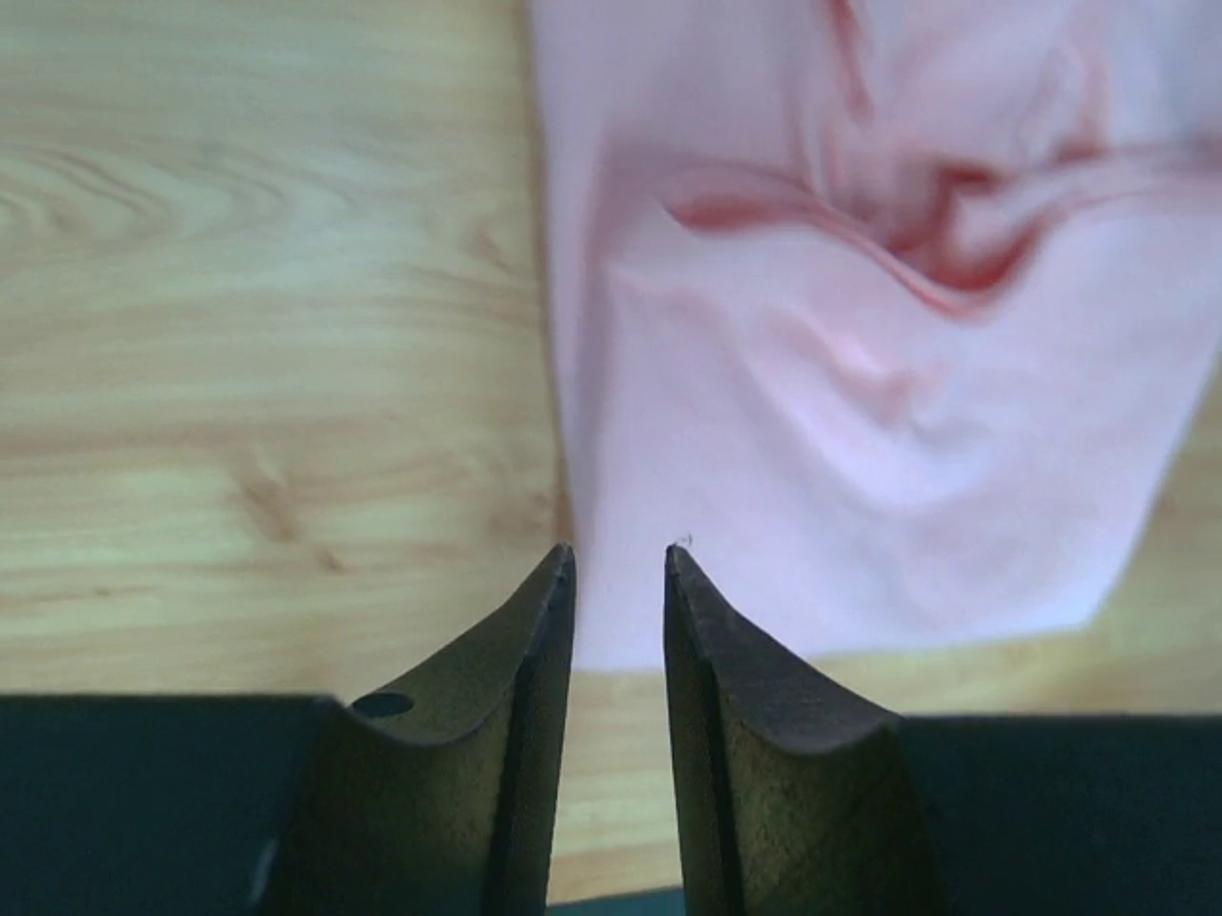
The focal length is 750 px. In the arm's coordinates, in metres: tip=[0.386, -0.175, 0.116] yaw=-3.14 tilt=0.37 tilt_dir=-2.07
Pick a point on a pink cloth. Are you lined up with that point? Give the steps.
Pink cloth: at (888, 249)
Where the gripper would land: (561, 362)
Offset right in the image ≈ 0.104 m
Offset up in the image ≈ 0.033 m
Image right, in the arm's axes = (cos(yaw), sin(yaw)) = (cos(-3.14), sin(-3.14)) = (-1.000, -0.002)
Image up, in the arm's axes = (-sin(yaw), cos(yaw)) = (0.002, -1.000)
Move = offset right × image right + offset up × image up = 0.104 × (-1.000, -0.002) + 0.033 × (0.002, -1.000) = (-0.104, -0.033) m
New position = tip + move = (0.386, -0.175) + (-0.104, -0.033) = (0.282, -0.208) m
Distance to move = √((-0.104)² + (-0.033)²) = 0.109 m
Lined up (within 0.02 m)? 0.109 ≥ 0.02, so no
